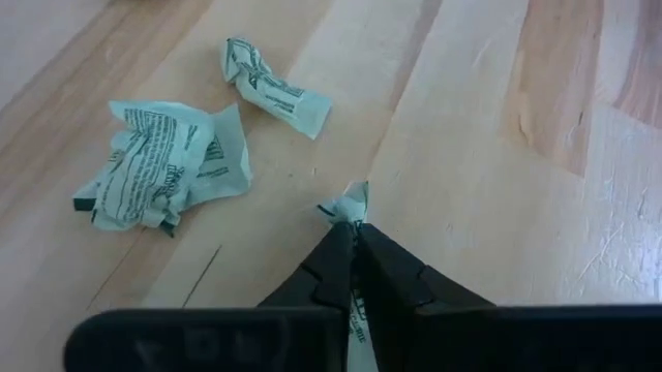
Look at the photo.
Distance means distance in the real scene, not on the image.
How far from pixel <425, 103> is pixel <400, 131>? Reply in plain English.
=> Pixel <425, 103> lies at a distance from pixel <400, 131> of about 1.9 centimeters.
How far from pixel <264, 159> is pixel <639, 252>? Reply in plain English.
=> Pixel <264, 159> lies at a distance from pixel <639, 252> of about 15.5 centimeters.
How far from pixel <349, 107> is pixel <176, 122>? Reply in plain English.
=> Pixel <349, 107> lies at a distance from pixel <176, 122> of about 6.5 centimeters.
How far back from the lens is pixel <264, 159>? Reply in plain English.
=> Looking through the camera, pixel <264, 159> is about 12.2 centimeters away.
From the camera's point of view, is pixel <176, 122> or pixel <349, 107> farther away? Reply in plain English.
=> Of pixel <349, 107> and pixel <176, 122>, the more remote from the camera is pixel <349, 107>.
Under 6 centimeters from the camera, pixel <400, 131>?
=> No.
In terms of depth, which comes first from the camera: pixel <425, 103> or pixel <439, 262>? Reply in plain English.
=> Between pixel <439, 262> and pixel <425, 103>, the nearer to the camera turns out to be pixel <439, 262>.
